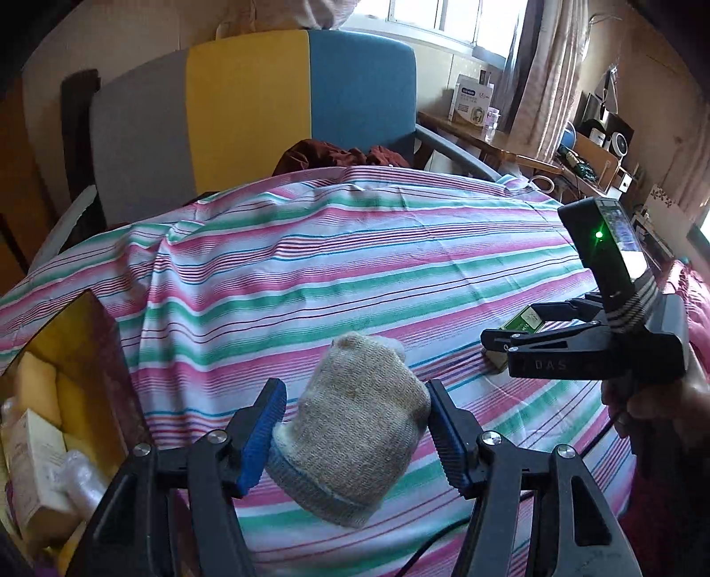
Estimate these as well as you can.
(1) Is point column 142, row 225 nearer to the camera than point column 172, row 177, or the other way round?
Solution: Point column 142, row 225
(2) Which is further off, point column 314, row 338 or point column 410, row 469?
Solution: Point column 314, row 338
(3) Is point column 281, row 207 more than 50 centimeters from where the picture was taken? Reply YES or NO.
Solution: NO
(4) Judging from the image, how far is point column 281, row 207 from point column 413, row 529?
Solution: Roughly 35.4 centimeters
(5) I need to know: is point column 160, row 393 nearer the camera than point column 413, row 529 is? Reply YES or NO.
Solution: NO
